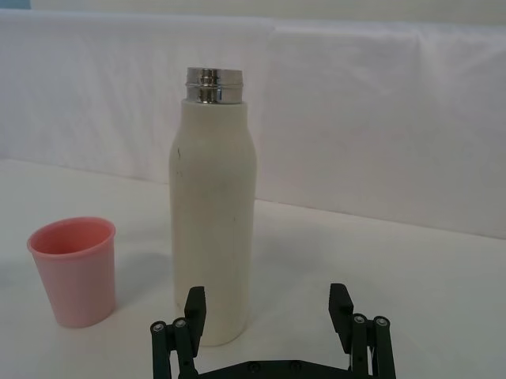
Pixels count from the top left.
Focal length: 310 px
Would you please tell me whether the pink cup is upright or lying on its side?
The pink cup is upright.
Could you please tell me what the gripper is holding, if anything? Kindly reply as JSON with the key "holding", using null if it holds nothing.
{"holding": null}
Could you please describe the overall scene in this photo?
A cream-coloured bottle with a shiny metal neck and a pink cup are on a white surface. Behind them is a pale, sheet-like backdrop. The dark jaws of a gripper are visible at the bottom edge of the view.
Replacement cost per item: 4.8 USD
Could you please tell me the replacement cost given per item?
4.8 USD
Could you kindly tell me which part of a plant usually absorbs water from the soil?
The roots
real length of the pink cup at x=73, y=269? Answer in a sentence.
The true length of the pink cup at x=73, y=269, not its pixel size, is 10.0 centimeters.
